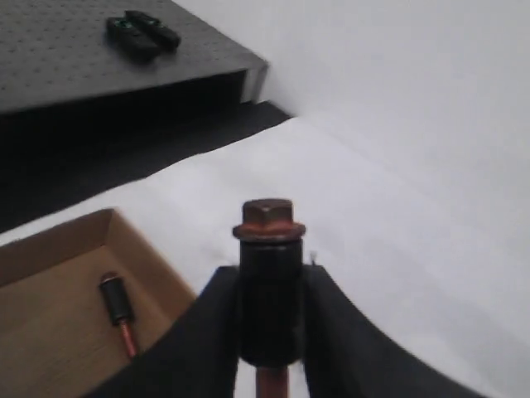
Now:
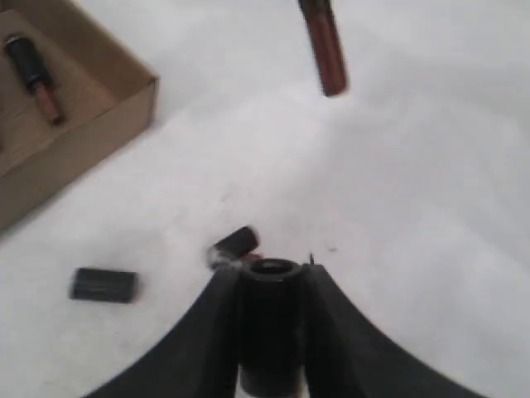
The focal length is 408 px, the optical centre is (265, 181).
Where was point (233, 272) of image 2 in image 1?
on the gripper
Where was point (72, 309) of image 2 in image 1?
out of view
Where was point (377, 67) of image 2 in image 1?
[456, 246]
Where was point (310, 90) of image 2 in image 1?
[388, 268]
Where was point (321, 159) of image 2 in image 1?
hidden
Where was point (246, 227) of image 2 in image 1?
out of view
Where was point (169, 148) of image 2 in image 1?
hidden
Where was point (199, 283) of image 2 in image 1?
out of view
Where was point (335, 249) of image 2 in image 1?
out of view
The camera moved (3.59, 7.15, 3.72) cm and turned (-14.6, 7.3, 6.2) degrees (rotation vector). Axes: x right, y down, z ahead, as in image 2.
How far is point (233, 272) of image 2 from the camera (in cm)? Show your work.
Same point in image 1: it moves with the camera, so can't triangulate
Depth by eye ≈ 10.9 cm
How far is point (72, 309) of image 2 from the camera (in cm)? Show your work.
Same point in image 1: out of view, so can't triangulate
Depth by eye ≈ 26.0 cm
